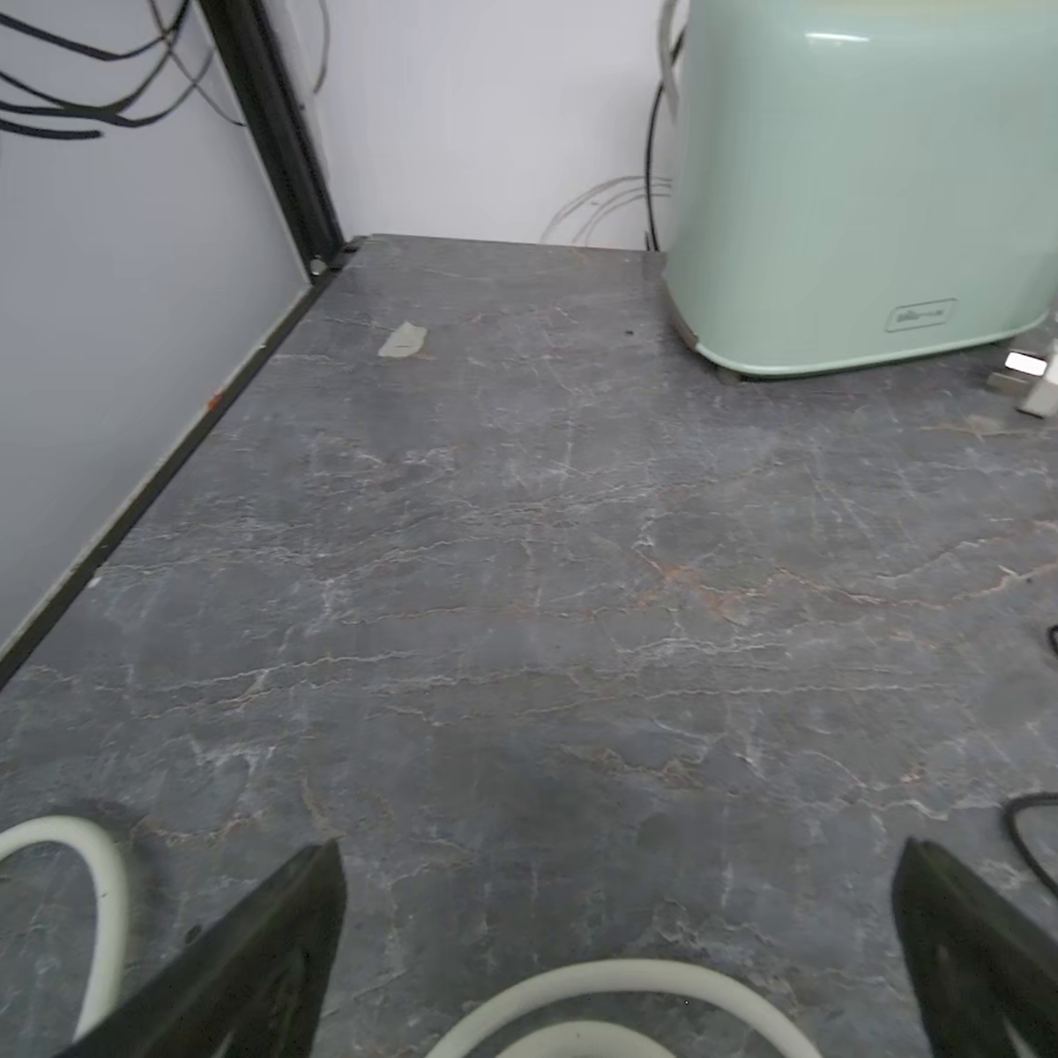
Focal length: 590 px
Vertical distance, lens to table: 21.5 cm
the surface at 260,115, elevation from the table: 7.6 cm
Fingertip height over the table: 11.0 cm
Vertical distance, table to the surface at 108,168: 8.9 cm
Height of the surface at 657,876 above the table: 0.0 cm
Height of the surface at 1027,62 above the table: 14.6 cm
